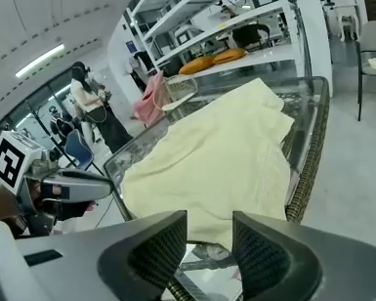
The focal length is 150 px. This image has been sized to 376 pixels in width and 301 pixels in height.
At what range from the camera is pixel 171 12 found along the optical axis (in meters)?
1.280

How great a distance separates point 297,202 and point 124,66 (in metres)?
5.592

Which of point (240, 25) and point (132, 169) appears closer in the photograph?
point (132, 169)

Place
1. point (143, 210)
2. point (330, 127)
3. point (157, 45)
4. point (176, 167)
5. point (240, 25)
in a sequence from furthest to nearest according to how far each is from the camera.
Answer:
point (157, 45)
point (240, 25)
point (330, 127)
point (176, 167)
point (143, 210)

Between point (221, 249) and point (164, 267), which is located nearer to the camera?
point (164, 267)

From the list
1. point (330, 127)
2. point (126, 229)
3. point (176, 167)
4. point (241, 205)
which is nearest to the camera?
point (126, 229)

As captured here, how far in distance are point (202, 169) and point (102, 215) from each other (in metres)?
1.794

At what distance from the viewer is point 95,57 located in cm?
391.6

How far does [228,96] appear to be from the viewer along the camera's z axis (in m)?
0.461

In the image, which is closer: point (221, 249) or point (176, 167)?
point (221, 249)

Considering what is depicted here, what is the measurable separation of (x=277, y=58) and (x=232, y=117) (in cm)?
112.0

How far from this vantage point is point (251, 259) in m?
0.084

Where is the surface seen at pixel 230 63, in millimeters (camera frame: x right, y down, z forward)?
(432, -937, 1374)

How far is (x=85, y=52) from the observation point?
3.677 m

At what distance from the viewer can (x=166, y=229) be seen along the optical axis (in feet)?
0.287

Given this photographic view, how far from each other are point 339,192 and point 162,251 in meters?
1.014

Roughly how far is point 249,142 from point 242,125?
7.0 cm

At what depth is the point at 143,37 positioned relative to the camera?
1.843m

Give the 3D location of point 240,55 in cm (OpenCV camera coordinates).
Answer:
(54.6, -102.4, 132.8)

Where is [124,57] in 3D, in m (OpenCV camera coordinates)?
(-2.231, -3.092, 4.321)

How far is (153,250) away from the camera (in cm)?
7.4

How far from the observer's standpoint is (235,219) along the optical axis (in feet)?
0.334

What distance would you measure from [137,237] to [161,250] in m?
0.024
